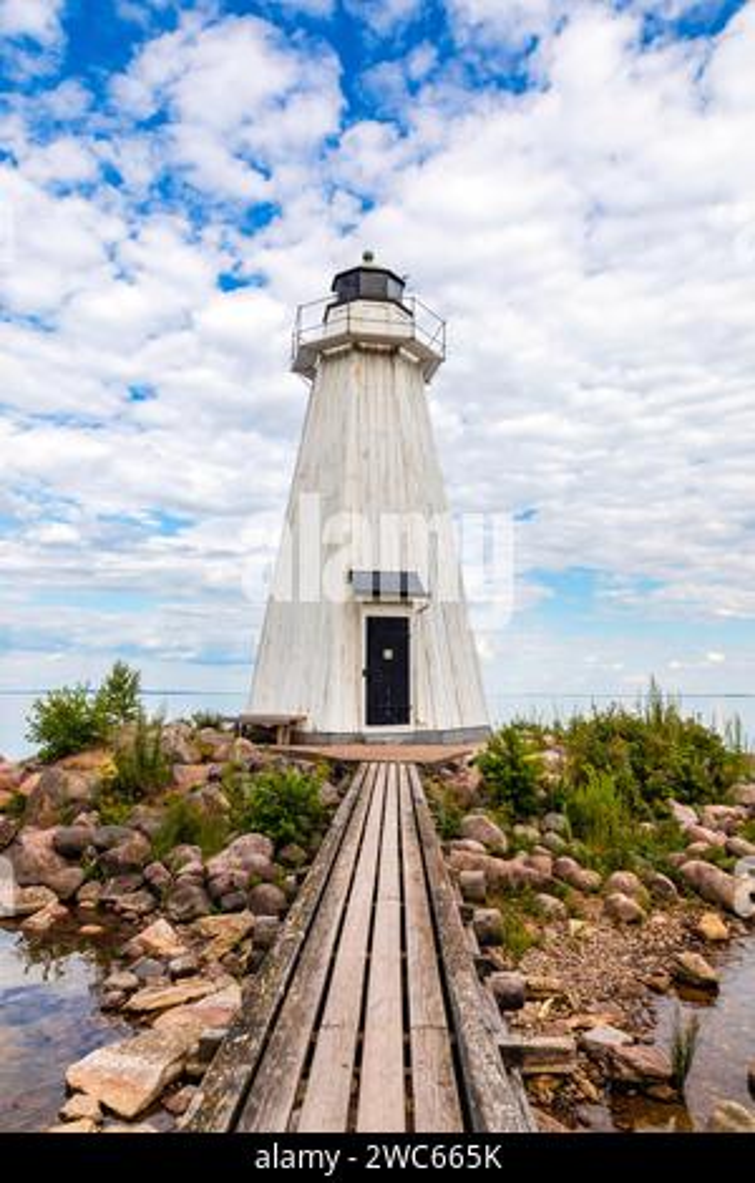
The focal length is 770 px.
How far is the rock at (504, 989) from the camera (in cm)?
532.4
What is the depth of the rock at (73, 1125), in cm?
402.3
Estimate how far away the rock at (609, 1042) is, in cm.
502.0
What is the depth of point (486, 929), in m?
6.344
